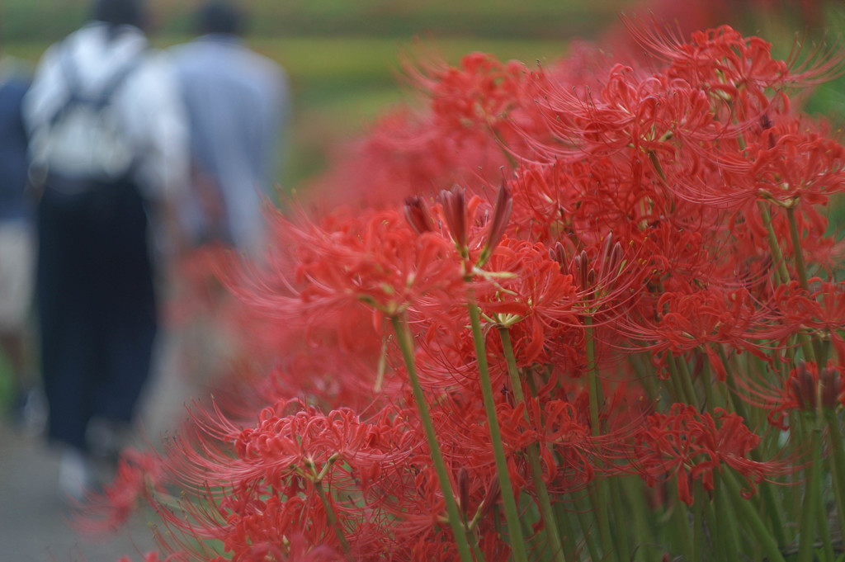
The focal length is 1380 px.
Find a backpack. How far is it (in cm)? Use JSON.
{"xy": [84, 134], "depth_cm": 424.9}
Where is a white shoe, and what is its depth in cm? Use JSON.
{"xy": [75, 475], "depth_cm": 442.5}
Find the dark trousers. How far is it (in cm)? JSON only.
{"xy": [93, 305], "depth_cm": 454.7}
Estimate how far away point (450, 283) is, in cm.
224.4
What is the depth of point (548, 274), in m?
2.34
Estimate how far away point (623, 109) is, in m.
2.46
